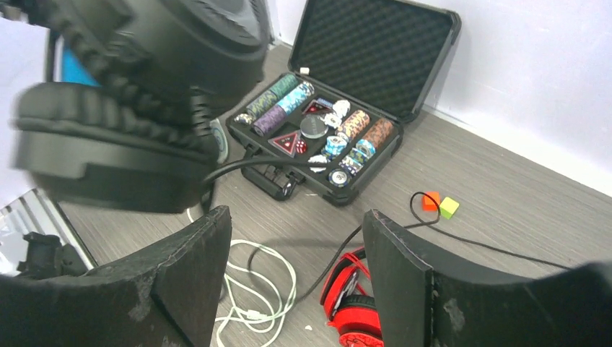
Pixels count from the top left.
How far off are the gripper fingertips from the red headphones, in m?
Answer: 0.323 m
